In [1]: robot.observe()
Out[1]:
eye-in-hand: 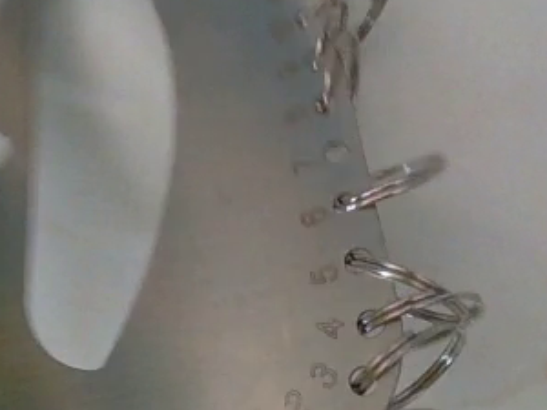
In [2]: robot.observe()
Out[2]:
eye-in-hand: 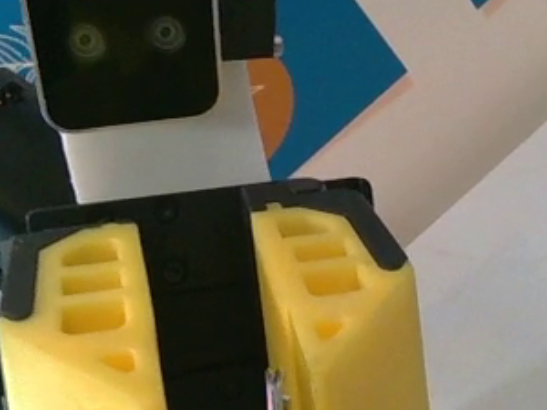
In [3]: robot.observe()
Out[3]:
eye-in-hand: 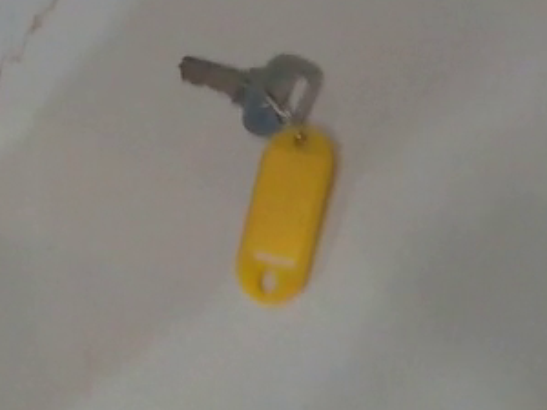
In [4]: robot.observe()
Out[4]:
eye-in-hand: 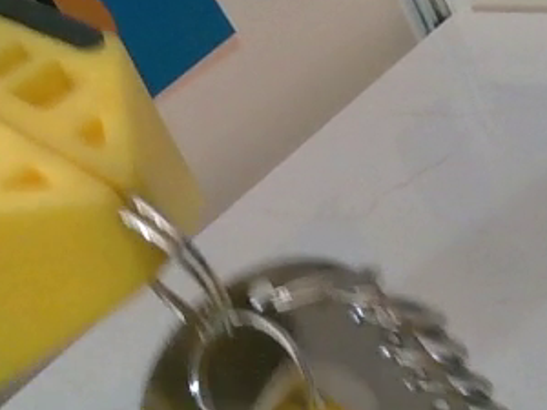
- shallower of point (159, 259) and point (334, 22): Point (159, 259).
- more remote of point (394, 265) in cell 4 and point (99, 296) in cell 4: Point (394, 265) in cell 4.
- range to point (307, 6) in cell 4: 85.4 centimetres.
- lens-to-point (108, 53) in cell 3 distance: 25.2 centimetres.
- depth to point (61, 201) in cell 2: 24.3 centimetres.
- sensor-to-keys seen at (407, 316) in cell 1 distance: 15.6 centimetres.
